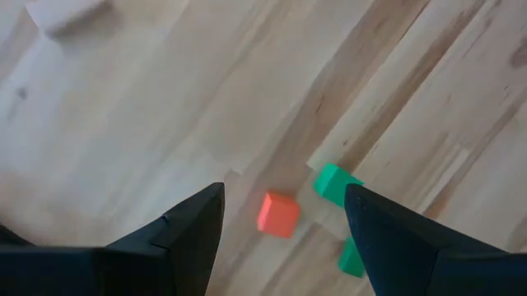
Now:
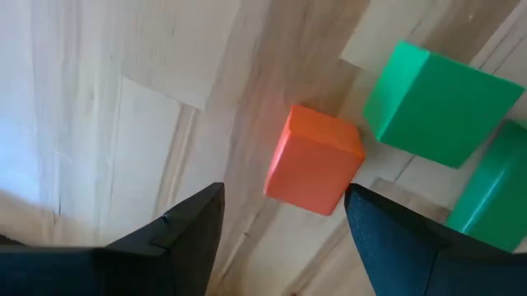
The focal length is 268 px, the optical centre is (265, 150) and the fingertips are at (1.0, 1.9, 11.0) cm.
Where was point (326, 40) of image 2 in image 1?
[301, 155]
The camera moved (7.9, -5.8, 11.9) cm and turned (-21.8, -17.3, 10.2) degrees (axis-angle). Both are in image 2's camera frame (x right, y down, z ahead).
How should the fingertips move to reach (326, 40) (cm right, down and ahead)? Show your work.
Match in image 1: (301, 155)
Lens distortion: small
Without the rotation = (301, 155) rotated by (21.8, 17.3, -10.2) degrees = (387, 27)
Disparity in x = 387 - 326 = 61 px
Pixels from centre = 387 - 265 = 122 px
Depth = (focal length × move right - pixels from centre × move ahead) / disparity = (268 × 7.9 - 122 × 11.9) / 61 = (2117.2 - 1451.8) / 61 = 665.4 / 61 = 10.9 cm
Right of the camera = (x - centre x) × depth / focal length = (326 - 265) × 10.9 / 268 = 2.5 cm
Down from the camera = (y - centre y) × depth / focal length = (40 - 150) × 10.9 / 268 = -4.5 cm
Offset = (right, down, depth) - fingertips = (2.5, -4.5, 10.9) - (1.0, 1.9, 11.0) = (1.5, -6.4, -0.1) cm
Between the fingers? no
